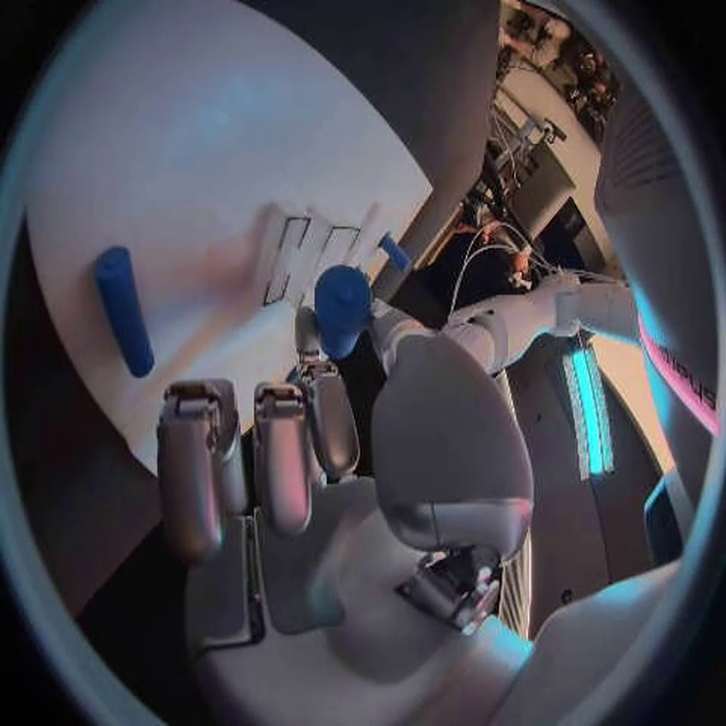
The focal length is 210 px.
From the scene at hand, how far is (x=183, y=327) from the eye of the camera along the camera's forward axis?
3.55 inches

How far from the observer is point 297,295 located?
0.498 feet

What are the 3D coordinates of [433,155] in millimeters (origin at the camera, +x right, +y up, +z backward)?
(91, 201, -186)

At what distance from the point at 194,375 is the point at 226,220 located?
0.316 ft

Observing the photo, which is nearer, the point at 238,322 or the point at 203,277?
the point at 203,277

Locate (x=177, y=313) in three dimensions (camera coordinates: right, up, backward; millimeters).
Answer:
(-96, 21, -82)

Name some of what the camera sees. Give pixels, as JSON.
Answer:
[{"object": "longer blue peg", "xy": [124, 310]}]

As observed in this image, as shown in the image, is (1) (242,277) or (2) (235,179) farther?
(1) (242,277)

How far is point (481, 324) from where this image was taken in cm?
30.6

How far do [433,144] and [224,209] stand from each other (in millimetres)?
223

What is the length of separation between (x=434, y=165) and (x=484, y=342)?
0.744 ft

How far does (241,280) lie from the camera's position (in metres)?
0.11

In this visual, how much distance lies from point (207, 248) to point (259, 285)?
0.167ft

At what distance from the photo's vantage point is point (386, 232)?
24.0 cm

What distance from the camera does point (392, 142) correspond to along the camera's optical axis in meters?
0.12

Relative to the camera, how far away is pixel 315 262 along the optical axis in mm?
139

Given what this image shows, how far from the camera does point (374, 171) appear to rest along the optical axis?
0.448ft
